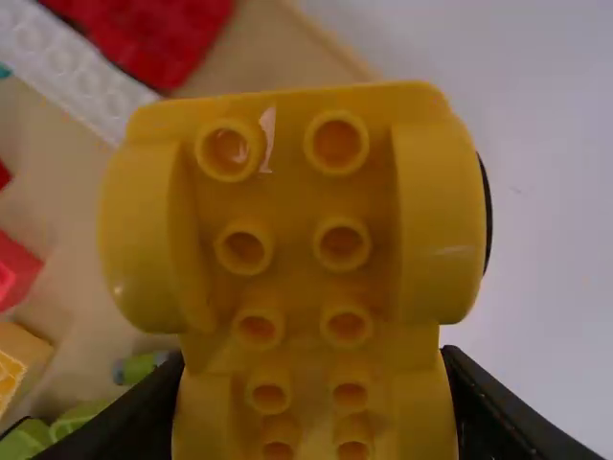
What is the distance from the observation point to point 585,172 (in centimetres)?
19.2

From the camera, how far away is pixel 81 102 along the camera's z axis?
18.6cm

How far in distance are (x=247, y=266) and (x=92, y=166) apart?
0.182m

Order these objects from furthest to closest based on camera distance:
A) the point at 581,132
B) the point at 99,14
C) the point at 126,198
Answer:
the point at 581,132, the point at 99,14, the point at 126,198

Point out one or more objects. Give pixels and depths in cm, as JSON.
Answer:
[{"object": "light grey studded brick", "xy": [81, 71], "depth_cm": 18.1}, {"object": "red block", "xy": [173, 39], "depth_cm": 16.9}]

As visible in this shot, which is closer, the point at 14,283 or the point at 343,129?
the point at 343,129

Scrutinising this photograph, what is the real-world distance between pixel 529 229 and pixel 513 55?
0.292 ft

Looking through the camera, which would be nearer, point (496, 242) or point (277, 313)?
point (277, 313)

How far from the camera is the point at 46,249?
216 mm

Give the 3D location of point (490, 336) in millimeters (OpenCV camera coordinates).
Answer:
(101, 59, 213)

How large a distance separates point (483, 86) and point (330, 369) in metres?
0.171

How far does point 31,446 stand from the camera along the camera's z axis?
0.691ft

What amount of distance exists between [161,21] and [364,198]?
0.515ft

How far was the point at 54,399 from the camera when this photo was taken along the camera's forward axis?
23.8 cm

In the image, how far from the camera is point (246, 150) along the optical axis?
0.061 meters

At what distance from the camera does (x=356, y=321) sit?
6.8cm

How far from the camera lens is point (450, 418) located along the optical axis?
6.0cm

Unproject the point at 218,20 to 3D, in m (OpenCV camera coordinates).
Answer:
(-0.045, -0.100, 0.175)
